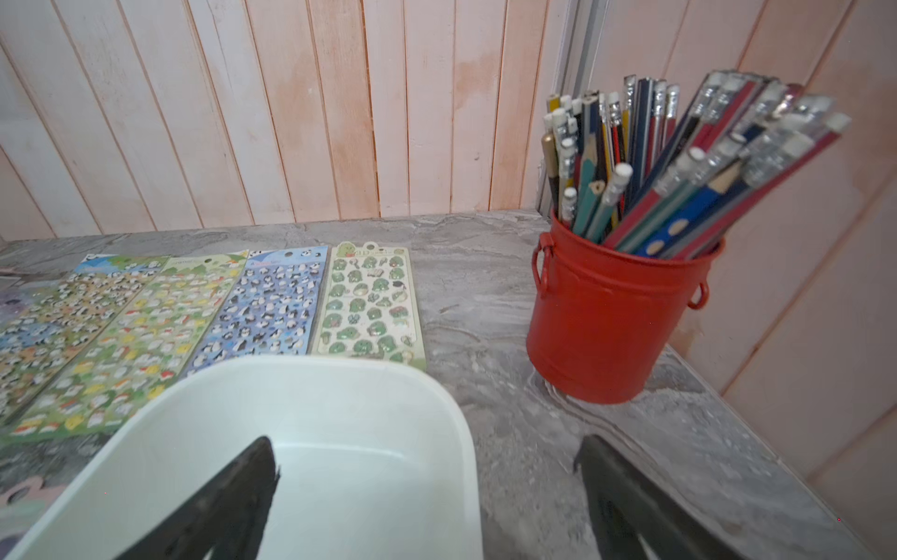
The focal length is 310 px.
1. Is the cat sticker sheet at pixel (266, 316) on the left or right of the gripper as seen in the photo? Answer in a sentence.
To center on the cat sticker sheet at pixel (266, 316), the arm must translate left.
2. How far is the cat sticker sheet at pixel (266, 316) beyond where the jaws currently end, along the gripper axis? Answer in a sentence.
Projected onto the approach axis, the distance from the fingertips to the cat sticker sheet at pixel (266, 316) comes to 7.8 in.
